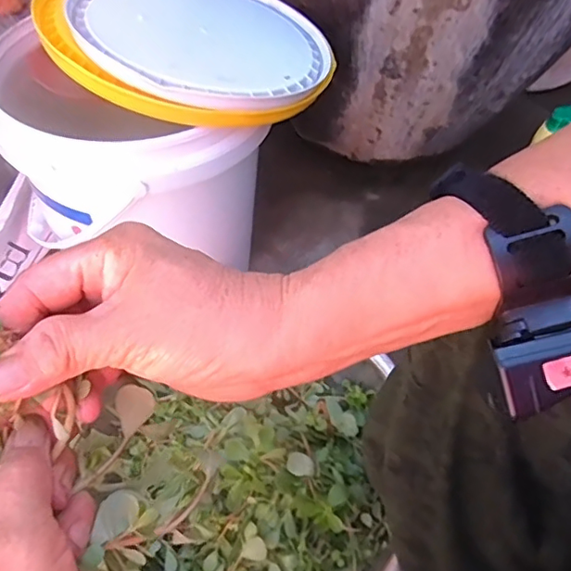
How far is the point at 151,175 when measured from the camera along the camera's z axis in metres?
0.51

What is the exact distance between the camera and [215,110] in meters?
0.48

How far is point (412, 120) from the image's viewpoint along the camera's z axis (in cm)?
81.2

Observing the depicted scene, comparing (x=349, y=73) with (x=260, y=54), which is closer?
(x=260, y=54)

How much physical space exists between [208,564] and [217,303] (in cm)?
40.7

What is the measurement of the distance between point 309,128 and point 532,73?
35.0cm

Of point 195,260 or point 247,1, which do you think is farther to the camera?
point 247,1

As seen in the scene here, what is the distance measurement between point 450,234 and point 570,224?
47mm

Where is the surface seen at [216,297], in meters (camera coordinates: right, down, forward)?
(-0.027, 0.005, 0.219)

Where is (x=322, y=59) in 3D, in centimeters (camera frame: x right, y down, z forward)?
(3.8, -23.5, 57.0)

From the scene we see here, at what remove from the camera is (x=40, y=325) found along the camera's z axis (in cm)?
22.1

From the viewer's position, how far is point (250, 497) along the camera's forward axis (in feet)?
1.73

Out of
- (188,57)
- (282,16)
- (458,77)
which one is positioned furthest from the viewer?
(458,77)

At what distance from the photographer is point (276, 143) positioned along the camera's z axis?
956 millimetres

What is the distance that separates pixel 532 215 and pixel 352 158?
0.76 metres

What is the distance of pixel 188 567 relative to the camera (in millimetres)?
551

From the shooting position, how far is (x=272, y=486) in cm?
53.2

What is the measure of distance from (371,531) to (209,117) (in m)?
0.42

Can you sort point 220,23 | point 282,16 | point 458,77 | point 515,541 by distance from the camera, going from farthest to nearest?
point 458,77 → point 282,16 → point 220,23 → point 515,541

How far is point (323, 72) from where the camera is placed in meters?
0.56

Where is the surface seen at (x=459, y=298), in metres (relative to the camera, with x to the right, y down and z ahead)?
(0.072, 0.005, 0.232)

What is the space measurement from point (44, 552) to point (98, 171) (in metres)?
0.37

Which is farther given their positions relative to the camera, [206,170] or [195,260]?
[206,170]
